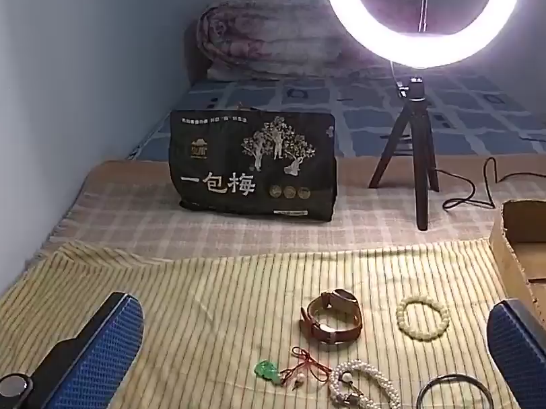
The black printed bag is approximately 14 centimetres in width.
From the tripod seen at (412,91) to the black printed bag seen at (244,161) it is 25 centimetres.
